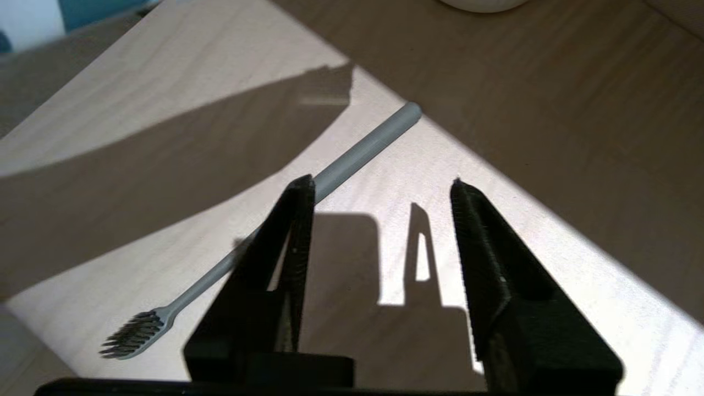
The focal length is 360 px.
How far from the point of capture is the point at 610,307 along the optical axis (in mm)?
162

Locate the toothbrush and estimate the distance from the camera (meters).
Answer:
(330,173), 0.178 meters

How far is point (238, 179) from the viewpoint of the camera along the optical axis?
0.180 m

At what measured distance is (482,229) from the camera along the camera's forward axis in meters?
0.093

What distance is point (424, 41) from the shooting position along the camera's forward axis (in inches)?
7.82

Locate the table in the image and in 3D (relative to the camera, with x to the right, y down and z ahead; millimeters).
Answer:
(494, 165), at (71, -16, 181)

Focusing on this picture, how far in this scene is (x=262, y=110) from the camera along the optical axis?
18.8 centimetres

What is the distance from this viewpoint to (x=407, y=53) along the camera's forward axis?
0.647ft

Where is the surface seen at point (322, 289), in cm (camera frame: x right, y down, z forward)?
(-1.6, 4.4, 17.0)

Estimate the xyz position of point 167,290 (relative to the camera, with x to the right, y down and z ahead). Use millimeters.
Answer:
(-87, 44, 164)

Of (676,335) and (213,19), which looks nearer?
(676,335)

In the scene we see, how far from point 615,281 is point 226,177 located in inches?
7.61

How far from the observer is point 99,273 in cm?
16.7

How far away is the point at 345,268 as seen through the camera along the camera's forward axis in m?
0.172

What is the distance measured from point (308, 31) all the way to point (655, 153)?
0.632ft

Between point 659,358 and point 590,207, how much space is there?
0.232 ft

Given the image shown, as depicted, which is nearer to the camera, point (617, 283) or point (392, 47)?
point (617, 283)

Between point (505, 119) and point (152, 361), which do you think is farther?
point (505, 119)
